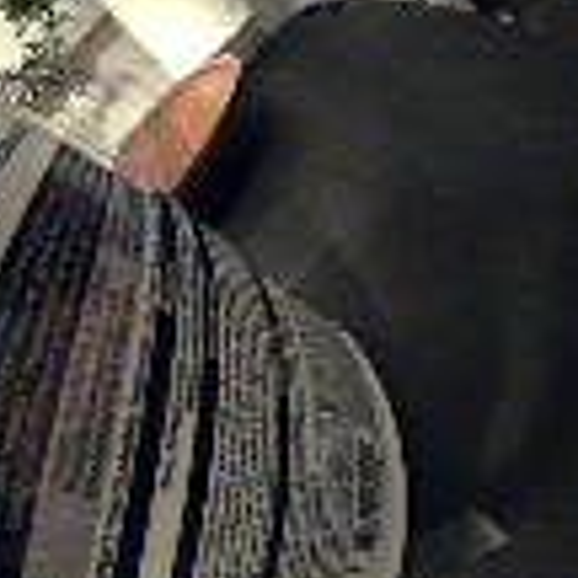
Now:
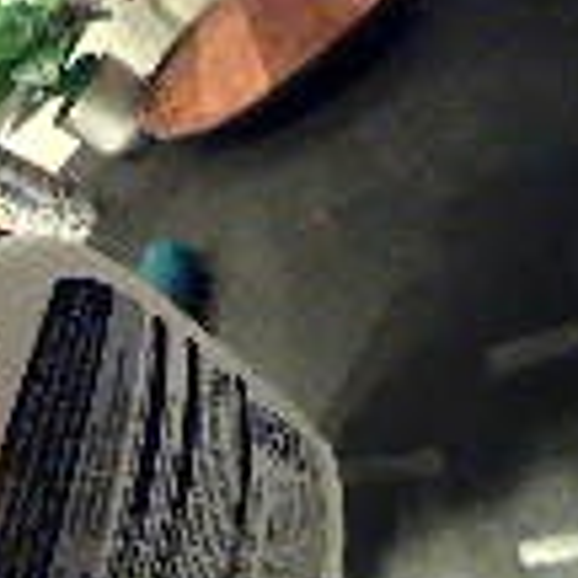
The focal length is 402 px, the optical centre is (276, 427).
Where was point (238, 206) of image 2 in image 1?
hidden
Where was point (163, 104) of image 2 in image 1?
hidden
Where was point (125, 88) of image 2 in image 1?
hidden
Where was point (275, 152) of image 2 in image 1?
hidden
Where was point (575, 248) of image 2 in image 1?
[447, 402]
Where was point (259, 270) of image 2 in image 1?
hidden
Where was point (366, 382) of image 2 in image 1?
out of view
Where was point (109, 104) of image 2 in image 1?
hidden
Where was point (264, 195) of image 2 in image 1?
hidden
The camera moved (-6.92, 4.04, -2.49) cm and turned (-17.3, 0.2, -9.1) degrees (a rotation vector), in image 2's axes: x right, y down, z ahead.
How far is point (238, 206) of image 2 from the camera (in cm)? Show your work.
Match in image 1: hidden, so can't triangulate
Depth ≈ 25.7 cm
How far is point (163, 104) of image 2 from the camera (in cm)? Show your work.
Match in image 1: hidden, so can't triangulate
Depth ≈ 28.5 cm
